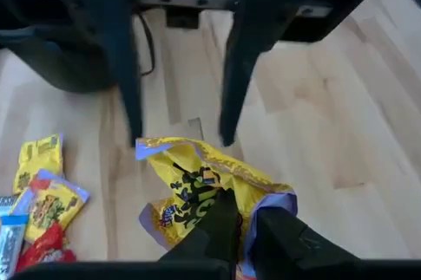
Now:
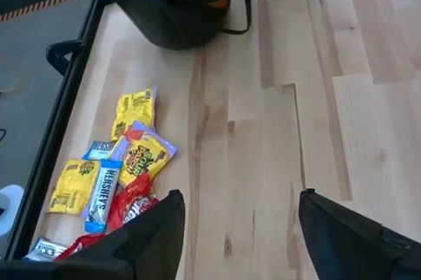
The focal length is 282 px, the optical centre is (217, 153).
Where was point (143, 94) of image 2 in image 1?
[49, 140]
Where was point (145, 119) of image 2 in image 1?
[52, 166]
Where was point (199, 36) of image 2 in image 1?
[104, 79]
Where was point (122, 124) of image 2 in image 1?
[26, 174]
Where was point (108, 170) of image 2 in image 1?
[11, 227]
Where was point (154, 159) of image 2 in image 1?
[66, 207]
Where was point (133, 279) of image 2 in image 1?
on the gripper
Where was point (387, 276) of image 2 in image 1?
on the gripper
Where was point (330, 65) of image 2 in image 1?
hidden
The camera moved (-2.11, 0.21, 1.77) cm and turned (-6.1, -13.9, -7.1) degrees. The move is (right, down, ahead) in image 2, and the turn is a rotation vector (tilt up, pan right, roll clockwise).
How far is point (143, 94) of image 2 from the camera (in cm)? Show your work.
Match in image 1: (49, 140)
Lens distortion: small
With the camera's turn undone = (49, 140) rotated by (6.1, 13.9, 7.1) degrees = (134, 98)
Shift in x = 134 - 143 = -9 px, too small to triangulate
Depth ~ 41.3 cm
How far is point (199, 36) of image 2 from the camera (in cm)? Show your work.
Match in image 1: (104, 79)
Lens distortion: small
With the camera's turn undone = (104, 79) rotated by (6.1, 13.9, 7.1) degrees = (186, 42)
Shift in x = 186 - 199 = -13 px
Pixels from centre = 186 - 217 = -31 px
Depth = (focal length * move right - pixels from centre * move ahead) / shift = (282 * (-2.11) - (-31) * 1.77) / (-13) = (-595.02 - (-54.87)) / (-13) = -540.15 / (-13) = 41.5 cm
